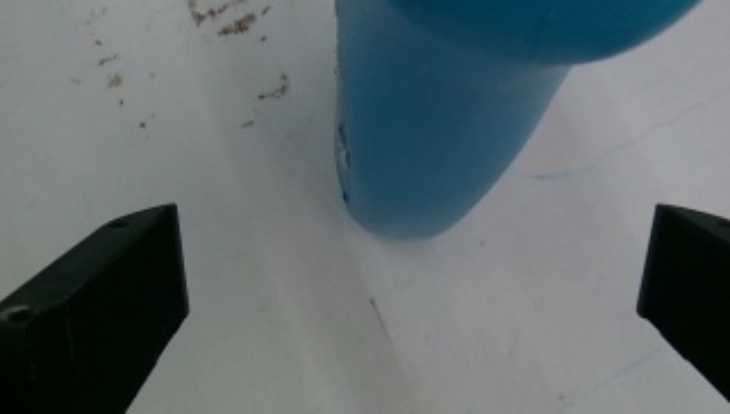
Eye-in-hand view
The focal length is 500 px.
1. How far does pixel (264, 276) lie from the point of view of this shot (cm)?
I'd say 18 cm.
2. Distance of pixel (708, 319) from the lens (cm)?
Close to 8 cm.
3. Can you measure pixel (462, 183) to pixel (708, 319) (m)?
Looks like 0.05 m.
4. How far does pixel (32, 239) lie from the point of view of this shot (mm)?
184 mm.
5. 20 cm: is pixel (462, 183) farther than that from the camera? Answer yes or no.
no
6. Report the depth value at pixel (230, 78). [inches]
Depth: 8 in.
